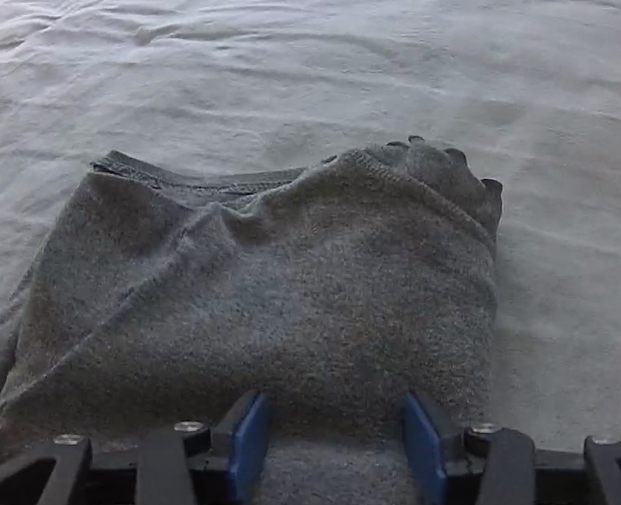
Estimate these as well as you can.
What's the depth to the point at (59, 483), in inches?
2.8 in.

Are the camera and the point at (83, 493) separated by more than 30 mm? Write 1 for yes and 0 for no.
1

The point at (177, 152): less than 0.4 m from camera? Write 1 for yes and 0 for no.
1

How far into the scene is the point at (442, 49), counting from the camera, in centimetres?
37.5 cm.

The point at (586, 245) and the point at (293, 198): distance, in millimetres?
135 mm.

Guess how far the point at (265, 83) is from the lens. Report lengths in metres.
0.348 m.

